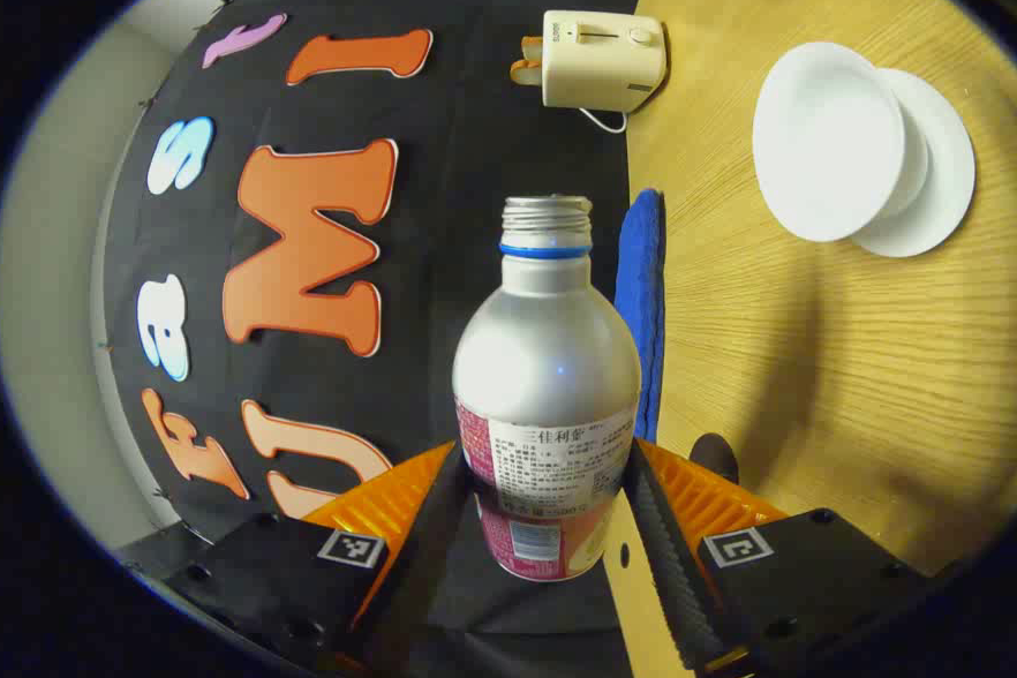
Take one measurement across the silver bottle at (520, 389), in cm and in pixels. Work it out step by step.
Actual size ≈ 5.5 cm
Edges: (452, 389), (638, 389)
Size in pixels = 638 − 452 = 186 px
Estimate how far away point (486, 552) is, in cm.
50.8
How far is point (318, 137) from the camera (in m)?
0.498
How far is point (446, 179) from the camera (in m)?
0.522
